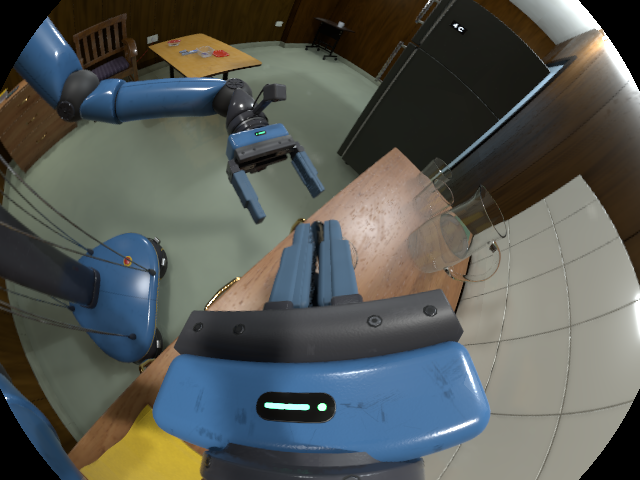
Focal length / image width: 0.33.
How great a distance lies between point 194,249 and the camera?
1020mm

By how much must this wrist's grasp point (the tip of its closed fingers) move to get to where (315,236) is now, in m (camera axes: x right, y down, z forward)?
(-0.003, -0.002, -0.003)

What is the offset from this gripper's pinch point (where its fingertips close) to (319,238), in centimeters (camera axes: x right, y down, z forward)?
(0.0, 0.0, -0.3)

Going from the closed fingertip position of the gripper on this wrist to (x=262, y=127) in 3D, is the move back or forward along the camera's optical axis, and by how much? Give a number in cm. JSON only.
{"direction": "forward", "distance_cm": 13.1}

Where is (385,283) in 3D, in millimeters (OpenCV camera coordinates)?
(131, 87, 405)

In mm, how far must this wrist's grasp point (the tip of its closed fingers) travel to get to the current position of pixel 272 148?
198

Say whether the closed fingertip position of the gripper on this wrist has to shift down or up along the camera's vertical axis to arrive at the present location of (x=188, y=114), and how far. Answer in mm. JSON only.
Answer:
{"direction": "up", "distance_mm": 212}

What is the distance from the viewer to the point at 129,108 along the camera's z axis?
19.7 cm

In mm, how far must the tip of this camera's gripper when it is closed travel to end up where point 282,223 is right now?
1149

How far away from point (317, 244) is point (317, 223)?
0.02m

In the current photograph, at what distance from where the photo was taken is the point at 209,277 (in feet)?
3.28

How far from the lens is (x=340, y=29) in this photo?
2082 mm

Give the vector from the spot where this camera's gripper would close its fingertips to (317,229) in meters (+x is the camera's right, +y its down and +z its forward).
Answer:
(-0.002, -0.006, -0.007)

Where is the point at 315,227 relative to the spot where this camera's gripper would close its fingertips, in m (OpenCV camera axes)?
(-0.003, -0.008, -0.008)

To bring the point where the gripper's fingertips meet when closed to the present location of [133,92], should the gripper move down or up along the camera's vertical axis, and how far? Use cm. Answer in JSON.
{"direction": "up", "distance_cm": 23.6}

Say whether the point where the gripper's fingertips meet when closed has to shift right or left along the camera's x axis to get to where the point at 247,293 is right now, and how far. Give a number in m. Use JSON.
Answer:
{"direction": "left", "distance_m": 0.112}

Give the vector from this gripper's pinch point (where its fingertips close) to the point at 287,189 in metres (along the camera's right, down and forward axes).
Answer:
(-0.218, -0.337, 1.231)

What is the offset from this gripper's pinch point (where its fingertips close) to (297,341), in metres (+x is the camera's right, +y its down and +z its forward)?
(-0.007, 0.030, -0.097)
